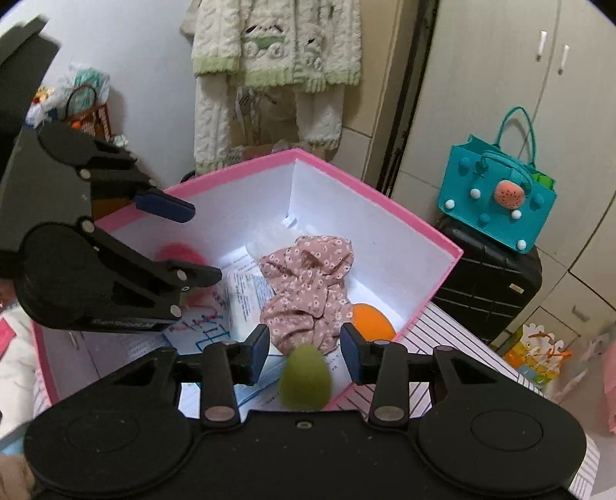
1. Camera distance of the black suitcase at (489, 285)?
66.2 centimetres
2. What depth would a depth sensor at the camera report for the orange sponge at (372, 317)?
24.2 centimetres
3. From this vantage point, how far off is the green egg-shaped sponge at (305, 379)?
20.3 centimetres
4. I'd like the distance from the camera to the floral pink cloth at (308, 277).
23.4 centimetres
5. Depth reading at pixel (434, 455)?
4.0 centimetres
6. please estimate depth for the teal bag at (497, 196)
54.7 centimetres
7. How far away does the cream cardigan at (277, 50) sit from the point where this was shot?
62.3 centimetres
